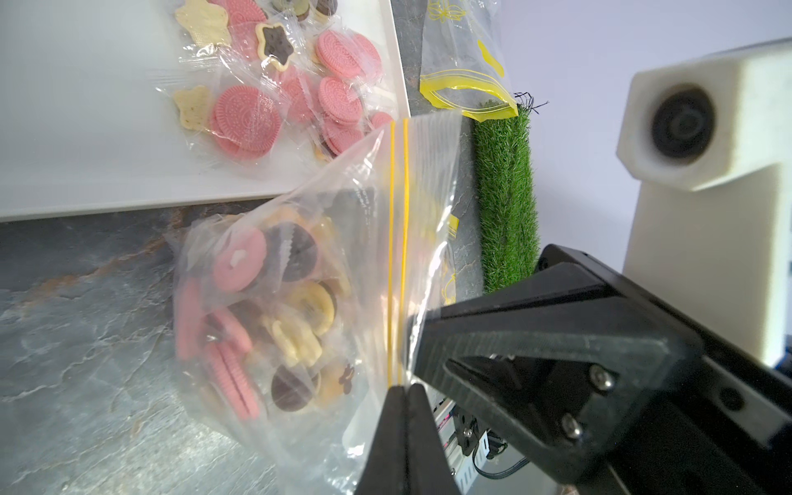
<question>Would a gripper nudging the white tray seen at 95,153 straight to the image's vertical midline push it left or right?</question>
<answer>right</answer>
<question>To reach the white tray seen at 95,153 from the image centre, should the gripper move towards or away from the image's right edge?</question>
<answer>away from</answer>
